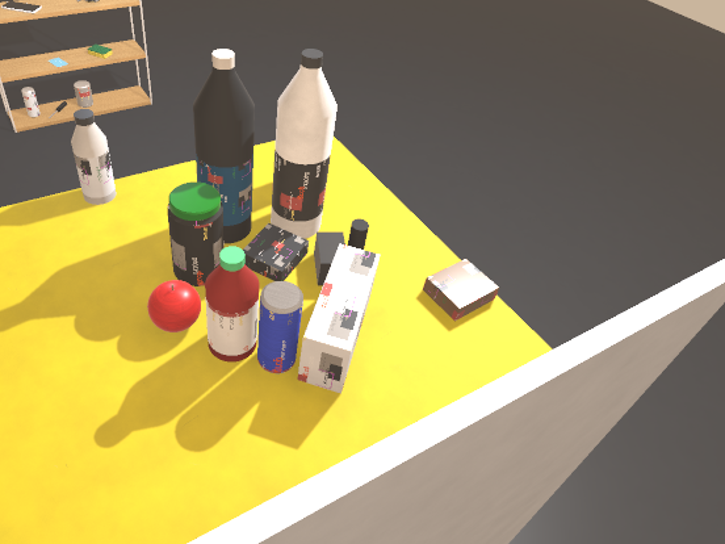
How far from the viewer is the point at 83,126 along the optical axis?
85.1cm

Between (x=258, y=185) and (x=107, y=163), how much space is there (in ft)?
0.886

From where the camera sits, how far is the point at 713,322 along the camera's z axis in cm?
228.8

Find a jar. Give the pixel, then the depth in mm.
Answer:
(195,231), 770 mm

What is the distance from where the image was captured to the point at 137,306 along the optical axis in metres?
0.812

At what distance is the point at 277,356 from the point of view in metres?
0.743

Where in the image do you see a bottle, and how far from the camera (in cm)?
(231,308), 69.5 cm

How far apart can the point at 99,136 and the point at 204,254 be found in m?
0.283

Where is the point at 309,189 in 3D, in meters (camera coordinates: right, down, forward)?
(-0.085, -0.129, 0.892)

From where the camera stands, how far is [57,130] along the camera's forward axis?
250.7 centimetres

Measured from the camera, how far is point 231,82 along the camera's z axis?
75.3cm

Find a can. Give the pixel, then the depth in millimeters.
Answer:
[279,326], 698 millimeters

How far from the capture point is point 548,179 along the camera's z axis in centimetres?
280.3

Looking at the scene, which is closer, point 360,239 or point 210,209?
point 210,209

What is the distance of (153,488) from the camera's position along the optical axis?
64.3cm

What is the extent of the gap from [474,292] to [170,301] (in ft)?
1.488

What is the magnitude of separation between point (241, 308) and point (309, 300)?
188mm

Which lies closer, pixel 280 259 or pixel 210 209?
pixel 210 209

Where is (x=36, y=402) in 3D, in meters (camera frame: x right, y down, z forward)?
(-0.407, 0.164, 0.685)
